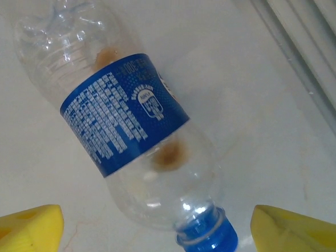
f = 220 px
Counting only the direction the gripper points, the metal rail @ (301, 40) is ahead of the jaw tips by 3 inches.
The left/right displacement of the metal rail @ (301, 40) relative to the tool tip is 4 inches to the right.
In my own camera frame, to point at the metal rail @ (301, 40) I have to go up.
